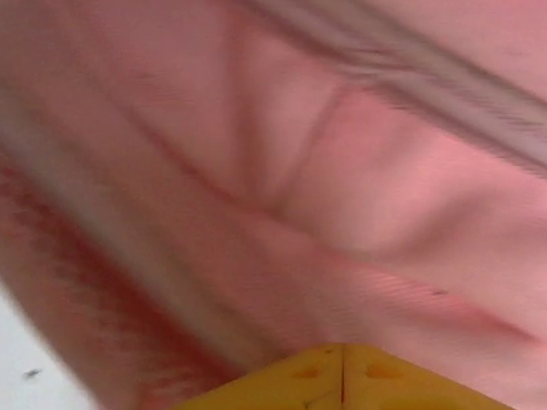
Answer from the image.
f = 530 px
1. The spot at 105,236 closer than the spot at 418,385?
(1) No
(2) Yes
1
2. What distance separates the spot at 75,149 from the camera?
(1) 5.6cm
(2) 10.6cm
2
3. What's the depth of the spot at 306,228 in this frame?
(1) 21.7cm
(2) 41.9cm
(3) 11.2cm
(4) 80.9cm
3
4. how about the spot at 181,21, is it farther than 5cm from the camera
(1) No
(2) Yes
2
